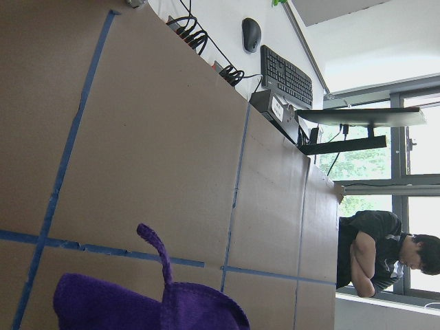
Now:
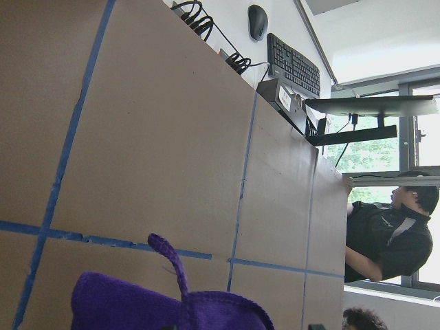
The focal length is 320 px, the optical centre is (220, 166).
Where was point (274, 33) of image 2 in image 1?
[267, 45]
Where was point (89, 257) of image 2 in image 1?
[85, 265]
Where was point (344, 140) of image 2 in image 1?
[335, 150]
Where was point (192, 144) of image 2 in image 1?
[186, 155]
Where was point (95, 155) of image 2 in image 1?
[92, 166]
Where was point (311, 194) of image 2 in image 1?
[303, 202]
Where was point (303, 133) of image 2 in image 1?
[295, 142]
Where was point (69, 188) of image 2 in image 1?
[67, 198]
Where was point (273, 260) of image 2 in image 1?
[265, 267]
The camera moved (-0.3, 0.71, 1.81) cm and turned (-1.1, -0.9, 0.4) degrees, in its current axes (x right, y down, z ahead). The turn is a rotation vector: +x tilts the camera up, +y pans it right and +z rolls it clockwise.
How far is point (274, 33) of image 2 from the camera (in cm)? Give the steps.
Same point in image 1: (267, 45)
Lens distortion: small
With the camera's turn undone = (267, 45) rotated by (1.1, 0.9, -0.4) degrees = (272, 37)
Disparity in y = 37 - 33 = 4 px, too small to triangulate
Estimated depth ≈ 109.0 cm
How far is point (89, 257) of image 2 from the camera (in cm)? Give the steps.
Same point in image 1: (85, 265)
Lens distortion: small
With the camera's turn undone = (85, 265) rotated by (1.1, 0.9, -0.4) degrees = (92, 259)
Disparity in x = 92 - 89 = 3 px, too small to triangulate
Estimated depth ≈ 41.5 cm
